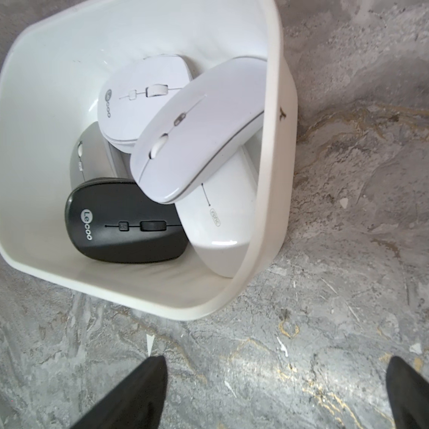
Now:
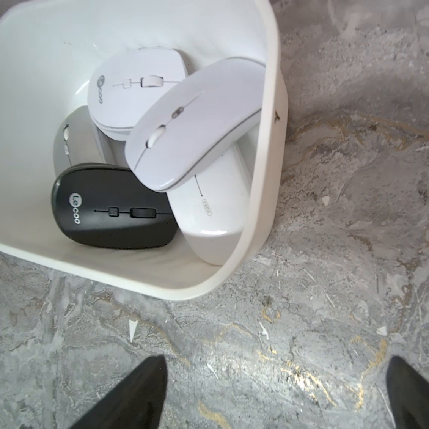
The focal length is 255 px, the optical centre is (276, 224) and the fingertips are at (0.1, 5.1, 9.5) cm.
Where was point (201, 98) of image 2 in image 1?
[203, 102]
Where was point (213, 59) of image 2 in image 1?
[217, 61]
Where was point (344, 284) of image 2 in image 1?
[369, 295]
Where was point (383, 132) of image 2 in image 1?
[407, 122]
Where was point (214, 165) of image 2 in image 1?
[220, 171]
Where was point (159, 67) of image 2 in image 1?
[163, 75]
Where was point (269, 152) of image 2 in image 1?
[275, 154]
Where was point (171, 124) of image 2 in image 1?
[173, 133]
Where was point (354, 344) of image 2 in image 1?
[383, 363]
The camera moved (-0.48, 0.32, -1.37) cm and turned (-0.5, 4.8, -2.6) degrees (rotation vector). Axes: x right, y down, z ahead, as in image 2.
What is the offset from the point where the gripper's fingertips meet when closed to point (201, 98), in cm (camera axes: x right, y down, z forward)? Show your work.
Same point in image 1: (203, 102)
Lens distortion: small
Without the rotation = (203, 102) rotated by (0.5, -4.8, 2.6) degrees = (185, 92)
Shift in x = 185 − 201 = -16 px
Pixels from centre = 185 − 276 = -91 px
Depth = (focal length × move right − pixels from centre × move ahead) / shift = (255 × (-0.48) − (-91) × (-1.37)) / (-16) = (-122.4 − 124.67) / (-16) = -247.07 / (-16) = 15.4 cm
Right of the camera ≈ -4.5 cm
Down from the camera ≈ -7.1 cm
From the fingertips = (right, down, depth) − fingertips = (-4.5, -7.1, 15.4) − (0.1, 5.1, 9.5) = (-4.6, -12.2, 5.9) cm
Is that point where the fingertips would close? no
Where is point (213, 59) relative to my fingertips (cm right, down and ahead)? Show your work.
Same point in image 1: (217, 61)
Lens distortion: small
Without the rotation = (217, 61) rotated by (0.5, -4.8, 2.6) degrees = (201, 51)
Shift in x = 201 − 213 = -12 px
Pixels from centre = 201 − 276 = -75 px
Depth = (focal length × move right − pixels from centre × move ahead) / shift = (255 × (-0.48) − (-75) × (-1.37)) / (-12) = (-122.4 − 102.75) / (-12) = -225.15 / (-12) = 18.8 cm
Right of the camera ≈ -4.6 cm
Down from the camera ≈ -11.4 cm
From the fingertips = (right, down, depth) − fingertips = (-4.6, -11.4, 18.8) − (0.1, 5.1, 9.5) = (-4.7, -16.5, 9.3) cm
Is that point where the fingertips would close? no
